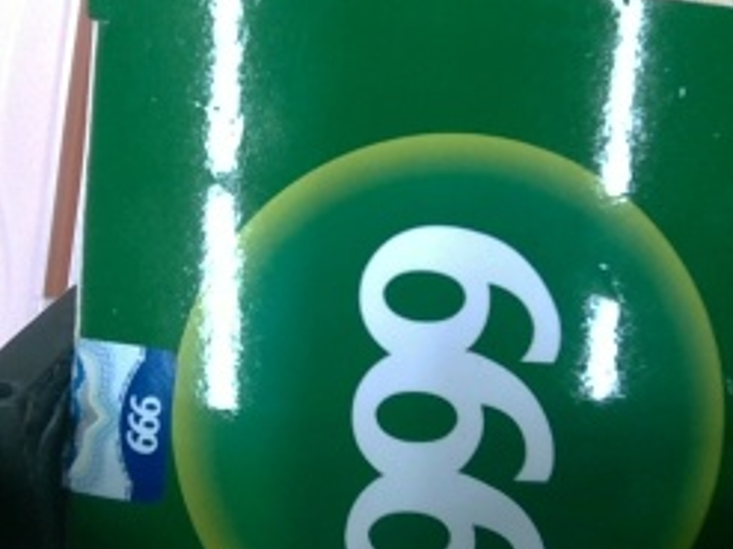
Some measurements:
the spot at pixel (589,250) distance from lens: 6.7 cm.
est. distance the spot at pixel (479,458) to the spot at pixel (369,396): 1.3 cm.
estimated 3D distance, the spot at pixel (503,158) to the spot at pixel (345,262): 1.9 cm.
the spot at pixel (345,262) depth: 6.7 cm.
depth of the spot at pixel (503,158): 6.7 cm.
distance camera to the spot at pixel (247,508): 6.8 cm.
